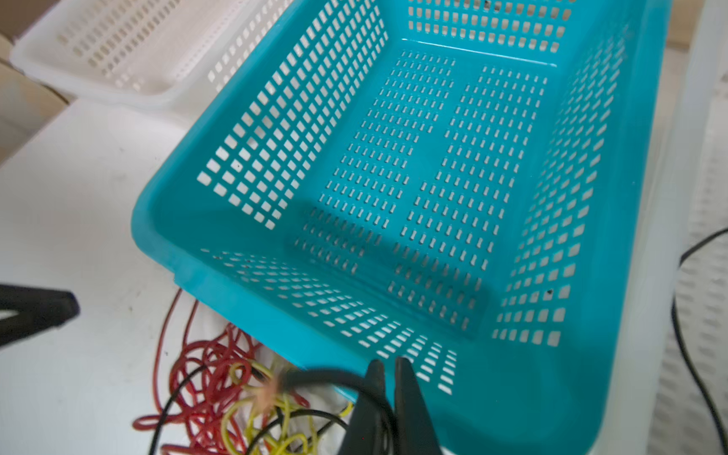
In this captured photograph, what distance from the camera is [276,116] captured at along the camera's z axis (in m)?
0.24

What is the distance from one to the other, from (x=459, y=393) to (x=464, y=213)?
0.15 meters

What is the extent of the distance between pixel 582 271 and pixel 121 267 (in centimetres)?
39.6

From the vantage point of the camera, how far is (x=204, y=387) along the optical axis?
21.8 centimetres

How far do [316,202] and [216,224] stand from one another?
91 mm

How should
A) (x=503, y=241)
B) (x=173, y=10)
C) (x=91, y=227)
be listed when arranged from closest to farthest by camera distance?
(x=503, y=241) < (x=91, y=227) < (x=173, y=10)

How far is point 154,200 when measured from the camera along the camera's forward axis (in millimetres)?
191

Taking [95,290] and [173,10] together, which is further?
[173,10]

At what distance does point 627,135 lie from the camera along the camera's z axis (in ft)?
0.42

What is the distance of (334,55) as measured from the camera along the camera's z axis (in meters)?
0.27

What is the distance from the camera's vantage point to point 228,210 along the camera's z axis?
23.2 cm

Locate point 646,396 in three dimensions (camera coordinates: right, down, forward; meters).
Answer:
(0.101, 0.057, 0.096)

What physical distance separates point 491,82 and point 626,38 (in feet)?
0.43

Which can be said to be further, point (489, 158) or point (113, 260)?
point (113, 260)

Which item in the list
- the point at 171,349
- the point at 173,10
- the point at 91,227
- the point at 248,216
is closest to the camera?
the point at 248,216

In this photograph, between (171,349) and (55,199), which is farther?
(55,199)

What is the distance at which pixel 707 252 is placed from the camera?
182 mm

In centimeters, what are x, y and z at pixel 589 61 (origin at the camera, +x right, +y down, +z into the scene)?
(18.7, -12.9, 21.3)

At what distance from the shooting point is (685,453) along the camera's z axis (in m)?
0.15

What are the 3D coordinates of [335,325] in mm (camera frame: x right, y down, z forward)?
(-13, 46, 149)

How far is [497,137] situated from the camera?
0.26m

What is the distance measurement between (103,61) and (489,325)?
0.51 meters

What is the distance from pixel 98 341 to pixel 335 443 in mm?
242
